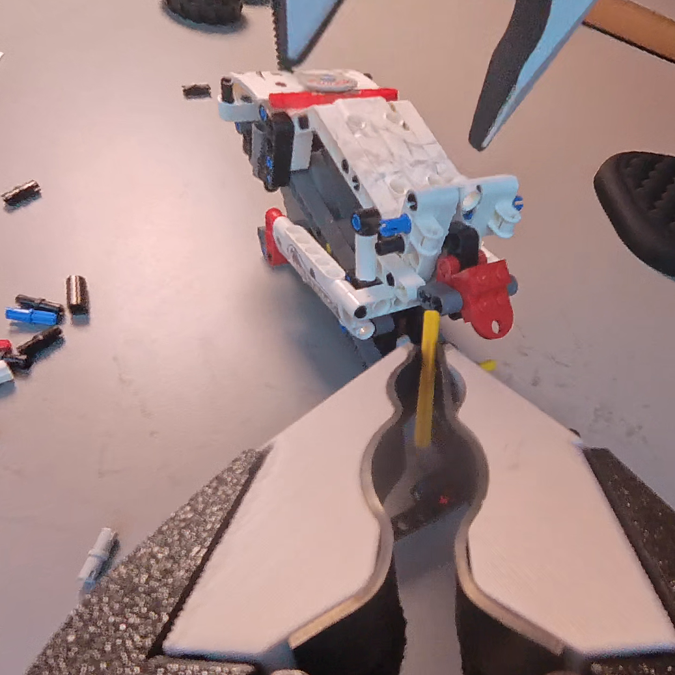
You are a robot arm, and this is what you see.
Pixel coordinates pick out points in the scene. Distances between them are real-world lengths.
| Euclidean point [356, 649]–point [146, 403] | 6.6 in |
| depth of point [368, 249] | 7.2 in |
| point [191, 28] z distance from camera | 16.4 in |
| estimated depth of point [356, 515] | 3.2 in |
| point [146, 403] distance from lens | 8.5 in |
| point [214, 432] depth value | 8.3 in |
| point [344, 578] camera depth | 2.7 in |
